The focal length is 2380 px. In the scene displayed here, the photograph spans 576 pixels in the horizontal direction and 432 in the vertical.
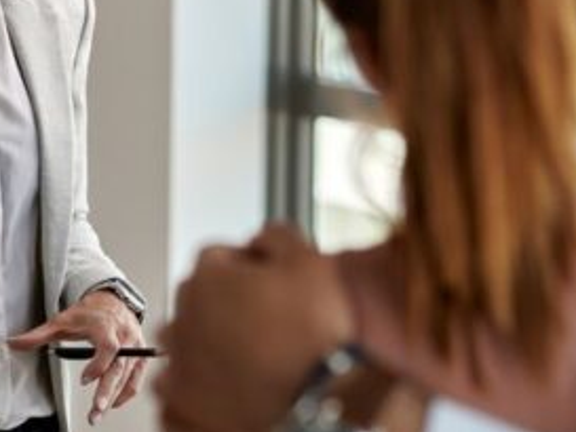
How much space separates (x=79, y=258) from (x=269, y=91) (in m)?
2.83

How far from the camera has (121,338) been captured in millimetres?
2683

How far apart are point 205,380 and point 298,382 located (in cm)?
6

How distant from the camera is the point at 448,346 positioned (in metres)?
1.24

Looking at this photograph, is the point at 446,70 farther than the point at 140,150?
No

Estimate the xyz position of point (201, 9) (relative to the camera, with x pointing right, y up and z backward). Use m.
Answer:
(-0.20, 0.47, -5.39)

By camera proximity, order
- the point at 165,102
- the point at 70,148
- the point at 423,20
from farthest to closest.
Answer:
the point at 165,102 > the point at 70,148 > the point at 423,20

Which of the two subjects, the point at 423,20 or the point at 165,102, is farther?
the point at 165,102

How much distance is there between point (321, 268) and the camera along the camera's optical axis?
1239 millimetres

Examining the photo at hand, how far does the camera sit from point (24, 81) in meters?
2.77

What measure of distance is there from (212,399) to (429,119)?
0.19 metres

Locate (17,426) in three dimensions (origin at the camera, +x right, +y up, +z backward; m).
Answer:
(-0.30, -0.24, -2.68)

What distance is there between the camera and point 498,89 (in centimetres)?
121

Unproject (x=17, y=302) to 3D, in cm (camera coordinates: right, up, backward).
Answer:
(-31, -10, -274)

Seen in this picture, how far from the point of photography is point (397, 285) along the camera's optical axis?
1.25m

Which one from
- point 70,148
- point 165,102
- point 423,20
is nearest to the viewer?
point 423,20

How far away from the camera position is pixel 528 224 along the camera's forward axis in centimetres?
122

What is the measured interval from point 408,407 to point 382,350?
2.3 inches

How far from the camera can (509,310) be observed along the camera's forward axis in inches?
48.1

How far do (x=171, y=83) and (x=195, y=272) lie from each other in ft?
13.5

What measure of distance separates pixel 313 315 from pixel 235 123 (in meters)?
4.34

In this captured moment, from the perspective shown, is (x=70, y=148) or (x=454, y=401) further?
(x=70, y=148)

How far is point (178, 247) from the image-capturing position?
545cm
